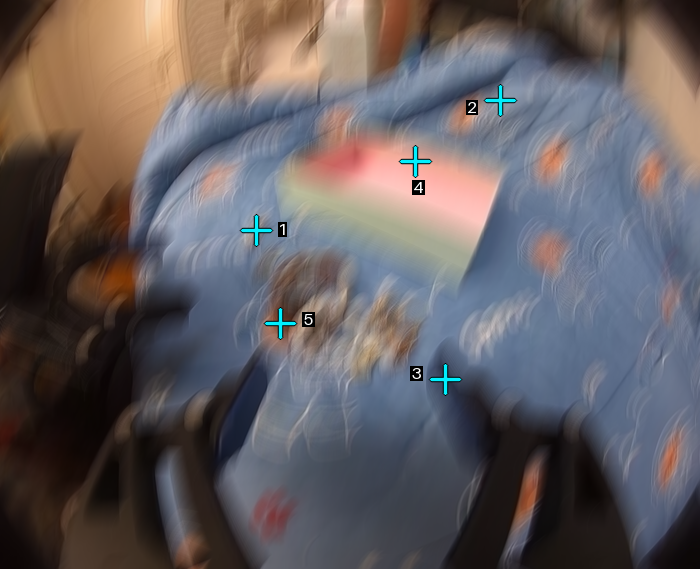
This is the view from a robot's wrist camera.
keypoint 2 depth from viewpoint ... 27.1 cm
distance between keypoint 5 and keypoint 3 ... 12.6 cm
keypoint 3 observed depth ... 9.4 cm
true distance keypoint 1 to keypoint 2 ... 37.0 cm
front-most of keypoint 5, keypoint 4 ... keypoint 5
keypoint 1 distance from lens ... 25.3 cm
